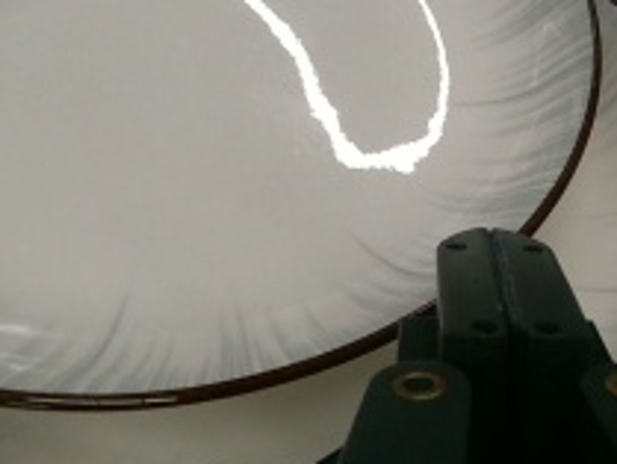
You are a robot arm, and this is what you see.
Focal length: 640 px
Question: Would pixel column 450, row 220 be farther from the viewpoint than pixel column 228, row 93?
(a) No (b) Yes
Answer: a

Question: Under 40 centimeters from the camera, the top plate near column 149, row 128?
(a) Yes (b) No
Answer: a

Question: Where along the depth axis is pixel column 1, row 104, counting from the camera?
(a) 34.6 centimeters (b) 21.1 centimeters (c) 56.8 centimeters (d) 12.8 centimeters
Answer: b

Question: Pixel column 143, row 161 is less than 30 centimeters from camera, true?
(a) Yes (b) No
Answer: a

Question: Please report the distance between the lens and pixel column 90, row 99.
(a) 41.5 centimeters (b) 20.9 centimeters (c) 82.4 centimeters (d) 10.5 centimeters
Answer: b

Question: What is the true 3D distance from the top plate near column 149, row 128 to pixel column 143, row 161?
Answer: 1.3 centimeters

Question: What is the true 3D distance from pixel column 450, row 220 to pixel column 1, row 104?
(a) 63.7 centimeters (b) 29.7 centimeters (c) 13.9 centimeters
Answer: c

